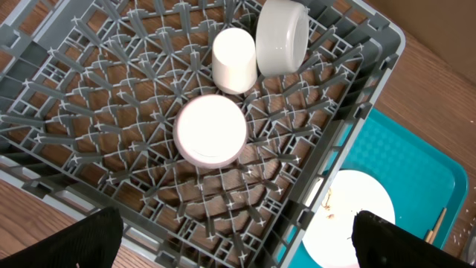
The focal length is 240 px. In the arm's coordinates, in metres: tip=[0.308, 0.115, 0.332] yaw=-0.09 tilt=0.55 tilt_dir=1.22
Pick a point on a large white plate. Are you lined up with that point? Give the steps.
Large white plate: pixel (358, 193)
Where the gripper would land: (208, 170)
Error right in the picture ≈ 0.283 m
Error up in the picture ≈ -0.048 m
Picture right, in the arm's axes = (cos(yaw), sin(yaw)) = (cos(-0.09), sin(-0.09)) = (0.996, -0.090)
Picture up, in the arm's axes = (-sin(yaw), cos(yaw)) = (0.090, 0.996)
Move = error right * picture right + error up * picture up = 0.283 * (0.996, -0.090) + (-0.048) * (0.090, 0.996) = (0.278, -0.073) m
Goal = tip + move = (0.308, 0.115) + (0.278, -0.073) = (0.586, 0.042) m
Distance to move = sqrt(0.278^2 + (-0.073)^2) = 0.287 m
Lined up (within 0.02 m)? 0.287 >= 0.02, so no
